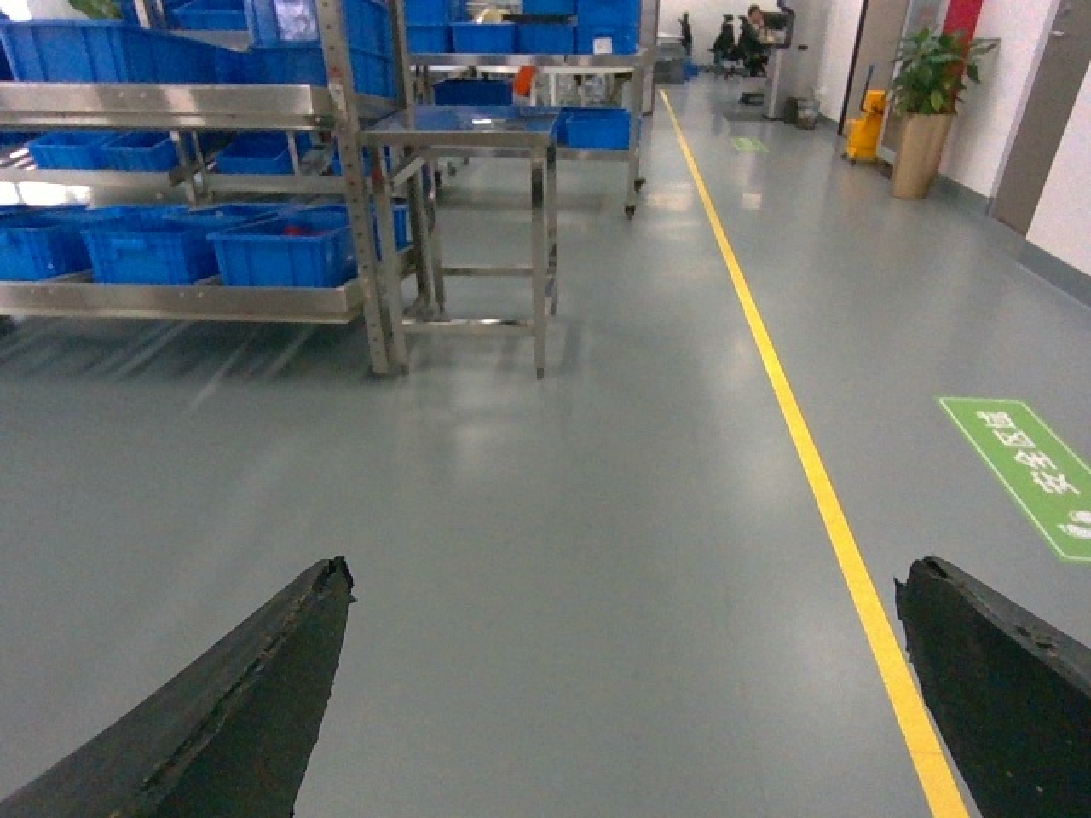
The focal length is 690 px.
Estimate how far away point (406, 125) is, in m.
2.036
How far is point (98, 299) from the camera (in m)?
2.078
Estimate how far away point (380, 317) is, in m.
2.215
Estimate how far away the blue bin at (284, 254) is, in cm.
202.4
